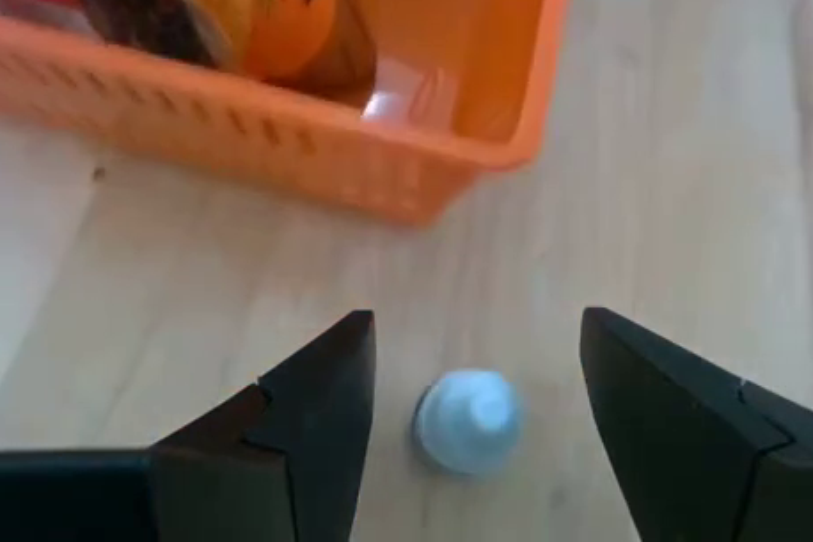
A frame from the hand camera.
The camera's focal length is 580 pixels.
camera to the orange basket distance pls
Answer: I'd say 10.3 cm.
I'd like to know the width of the small bottle.
Answer: 2.3 cm, roughly.
